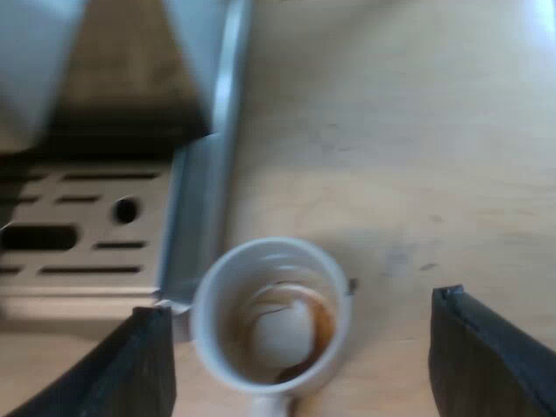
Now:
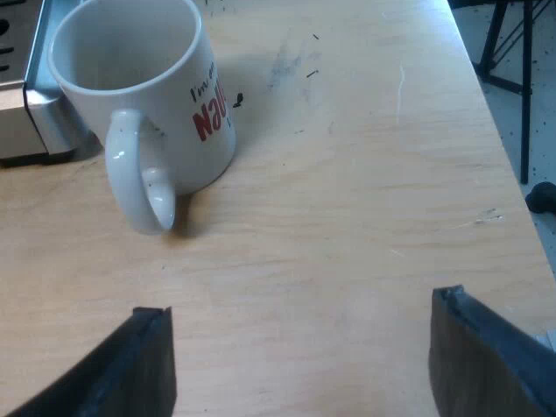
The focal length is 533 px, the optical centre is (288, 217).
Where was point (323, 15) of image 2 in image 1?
[443, 188]
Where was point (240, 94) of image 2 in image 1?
[352, 279]
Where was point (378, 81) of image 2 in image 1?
[497, 289]
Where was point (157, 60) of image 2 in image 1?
[282, 272]
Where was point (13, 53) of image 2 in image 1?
[141, 246]
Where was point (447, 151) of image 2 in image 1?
out of view
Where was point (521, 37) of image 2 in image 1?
out of view
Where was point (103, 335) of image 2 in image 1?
out of view
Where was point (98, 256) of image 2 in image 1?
out of view
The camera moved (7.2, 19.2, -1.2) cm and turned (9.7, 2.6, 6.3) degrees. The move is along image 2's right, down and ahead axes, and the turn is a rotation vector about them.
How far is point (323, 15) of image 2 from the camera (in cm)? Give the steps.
In image 1: (443, 188)
Lens distortion: small
Corrected for the turn = (443, 188) rotated by (-9.7, -2.6, -6.3) degrees = (418, 263)
Disparity in y = 263 - 15 = 248 px
Pixels from centre = 263 - 217 = 46 px
Depth = (focal length · move down - pixels from centre · move ahead) / disparity = (533 · 19.2 - 46 · (-1.2)) / 248 = (10233.6 - (-55.2)) / 248 = 10288.8 / 248 = 41.5 cm
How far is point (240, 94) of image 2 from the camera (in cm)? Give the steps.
In image 1: (352, 279)
Lens distortion: small
Corrected for the turn = (352, 279) rotated by (-9.7, -2.6, -6.3) degrees = (341, 366)
Disparity in y = 366 - 94 = 272 px
Pixels from centre = 366 - 217 = 149 px
Depth = (focal length · move down - pixels from centre · move ahead) / disparity = (533 · 19.2 - 149 · (-1.2)) / 272 = (10233.6 - (-178.8)) / 272 = 10412.4 / 272 = 38.3 cm
